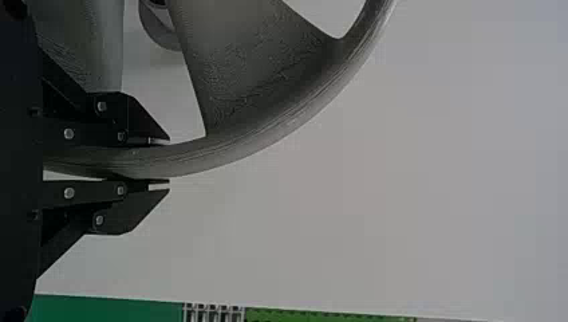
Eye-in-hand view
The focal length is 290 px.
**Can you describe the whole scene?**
A black gripper reaches in from the left, with its two jaws on either side of the curved rim of a grey object with broad spokes, like a wheel. Most of the background is a plain, pale grey surface. Along the bottom edge there is a strip of green with a patch of grey and white detail.

**What distance is the wheel at <268, 126> from the camera at? I need it in centimetres. Roughly is fine. Number only.**
13

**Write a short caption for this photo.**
A black gripper closes around the rim of a grey spoked wheel.

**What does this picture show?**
It shows a black two-jawed gripper holding the rim of a large grey wheel-like object over a plain pale surface.

**Let me know whether point <480, 270> is farther from the camera than 60 centimeters.**
No.

